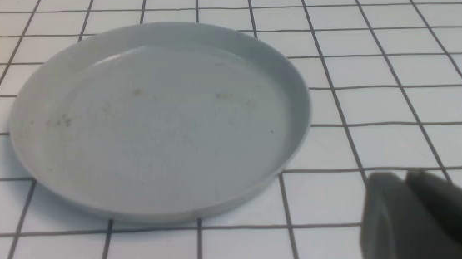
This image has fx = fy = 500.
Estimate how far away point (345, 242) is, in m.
0.270
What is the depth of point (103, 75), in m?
0.377
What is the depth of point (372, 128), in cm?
33.9
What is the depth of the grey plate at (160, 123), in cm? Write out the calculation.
Actual size: about 18.6 cm
Edges: (10, 123), (309, 123)
Size in the image = 309 - 10 = 299 px
Distance = focal length * actual size / size in the image = 500 * 18.6 / 299 = 31.1 cm
